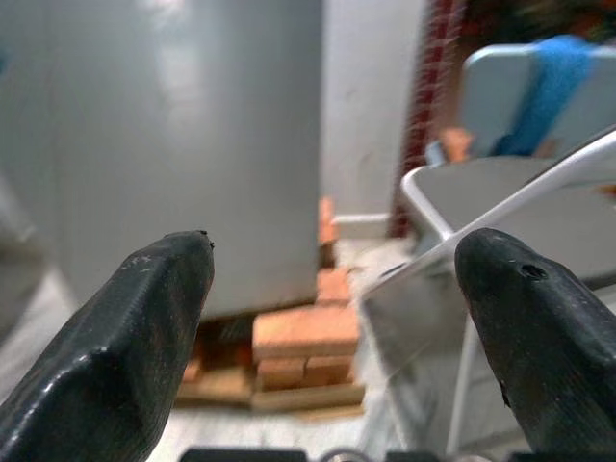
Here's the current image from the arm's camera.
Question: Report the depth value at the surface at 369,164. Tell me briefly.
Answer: Looks like 105.9 cm.

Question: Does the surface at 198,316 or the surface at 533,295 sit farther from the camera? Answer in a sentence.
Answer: The farther one is the surface at 198,316.

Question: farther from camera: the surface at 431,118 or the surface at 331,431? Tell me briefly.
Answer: the surface at 431,118

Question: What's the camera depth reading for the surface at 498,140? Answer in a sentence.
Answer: The camera is 85.1 cm from the surface at 498,140.

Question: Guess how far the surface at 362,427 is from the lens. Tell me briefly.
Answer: Roughly 79.2 cm.

